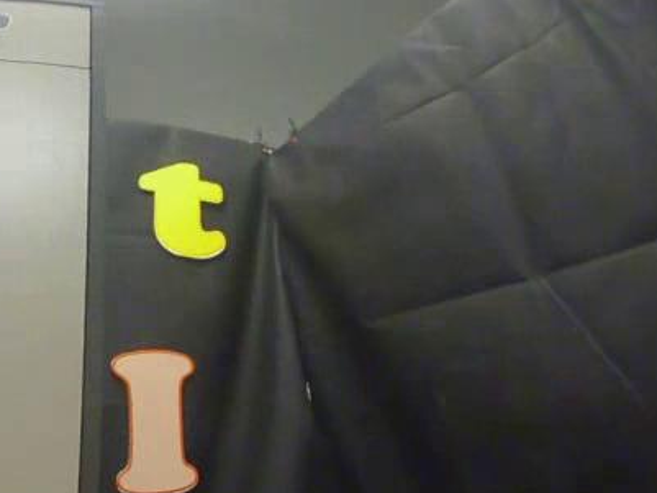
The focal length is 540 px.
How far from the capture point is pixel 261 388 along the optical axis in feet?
3.357

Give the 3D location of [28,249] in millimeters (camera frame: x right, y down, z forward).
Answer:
(-245, -4, 385)

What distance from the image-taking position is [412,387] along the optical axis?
2.617 ft

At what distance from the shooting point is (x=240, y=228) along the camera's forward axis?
1.195 meters

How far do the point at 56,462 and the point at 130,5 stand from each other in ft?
4.895

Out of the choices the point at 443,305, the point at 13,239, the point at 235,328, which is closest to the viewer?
the point at 13,239

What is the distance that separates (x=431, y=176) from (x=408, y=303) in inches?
9.02

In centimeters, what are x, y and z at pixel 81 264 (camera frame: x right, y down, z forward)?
(-20.5, 1.4, 40.5)

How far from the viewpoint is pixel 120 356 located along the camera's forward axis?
90.3 centimetres

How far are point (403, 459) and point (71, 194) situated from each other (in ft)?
2.186

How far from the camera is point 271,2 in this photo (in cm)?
155.3

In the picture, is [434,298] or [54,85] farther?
[434,298]

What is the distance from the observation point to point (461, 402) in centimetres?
72.9

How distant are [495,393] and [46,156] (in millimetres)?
636

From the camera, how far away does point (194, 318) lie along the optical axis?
1044 millimetres

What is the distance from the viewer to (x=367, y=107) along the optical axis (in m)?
0.991

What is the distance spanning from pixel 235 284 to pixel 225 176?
1.010ft

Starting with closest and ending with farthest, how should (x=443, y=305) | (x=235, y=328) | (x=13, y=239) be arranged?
(x=13, y=239)
(x=443, y=305)
(x=235, y=328)

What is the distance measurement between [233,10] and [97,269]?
1.401m

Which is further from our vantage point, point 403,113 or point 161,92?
point 161,92

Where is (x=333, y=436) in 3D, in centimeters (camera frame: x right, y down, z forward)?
(2.6, 38.2, 92.4)

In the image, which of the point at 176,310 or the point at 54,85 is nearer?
the point at 54,85

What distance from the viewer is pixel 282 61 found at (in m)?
1.526
